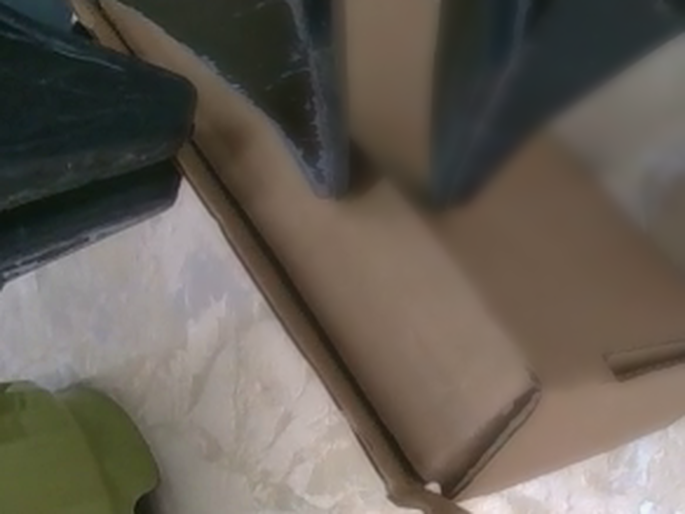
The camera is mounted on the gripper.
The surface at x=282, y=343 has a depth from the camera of 294 mm.
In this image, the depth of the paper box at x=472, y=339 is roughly 133 mm.
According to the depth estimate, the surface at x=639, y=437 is 186 mm from the camera.
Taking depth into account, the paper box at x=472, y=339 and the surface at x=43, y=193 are 68 mm apart.
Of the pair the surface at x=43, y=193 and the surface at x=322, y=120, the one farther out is the surface at x=43, y=193.
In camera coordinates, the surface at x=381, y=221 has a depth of 145 mm.
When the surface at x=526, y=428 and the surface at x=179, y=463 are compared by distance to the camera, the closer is the surface at x=526, y=428.
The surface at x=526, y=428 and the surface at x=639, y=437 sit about 65 mm from each other.
